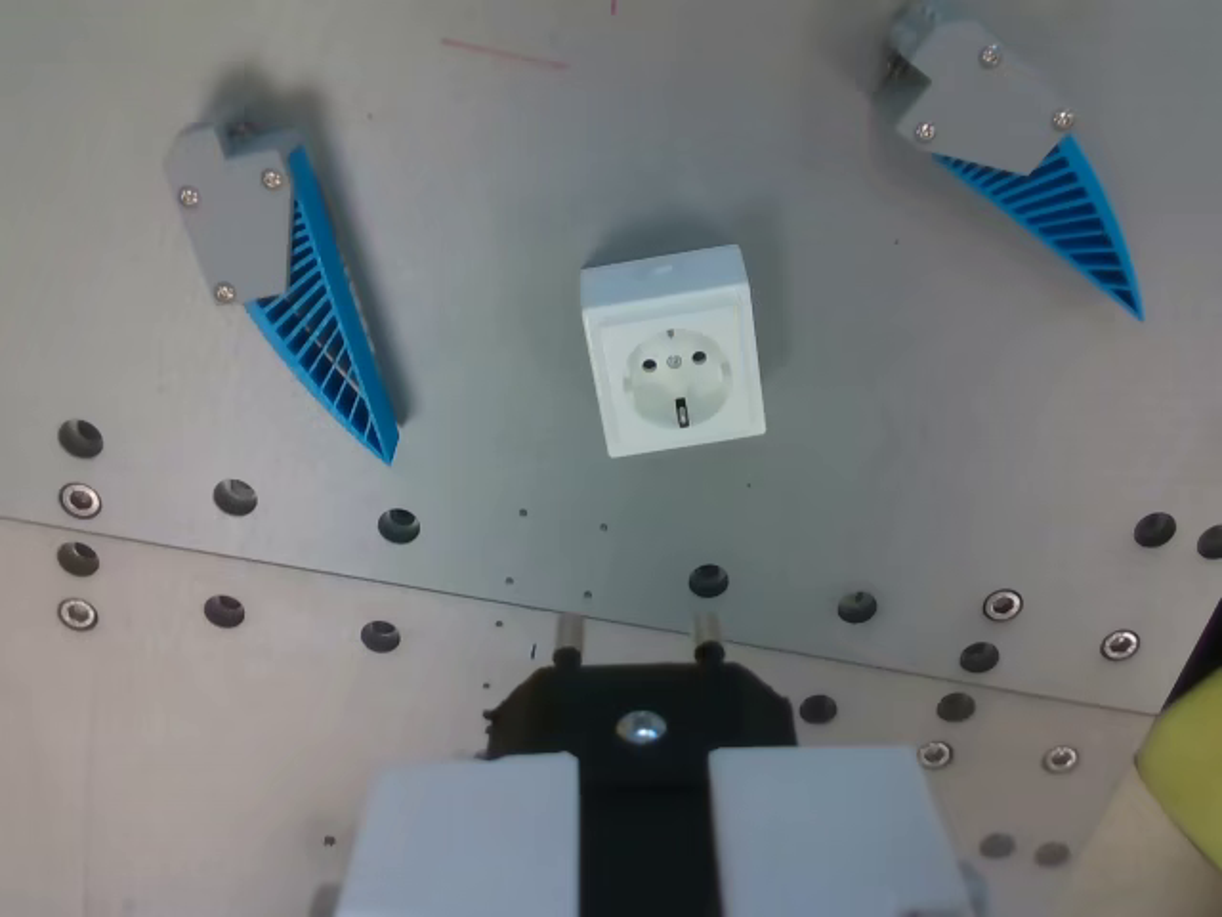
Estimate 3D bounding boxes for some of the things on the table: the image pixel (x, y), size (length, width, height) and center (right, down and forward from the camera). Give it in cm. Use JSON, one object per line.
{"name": "white power socket", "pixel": [671, 341], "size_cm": [6.3, 6.0, 5.1], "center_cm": [2.4, -4.4, 44.1]}

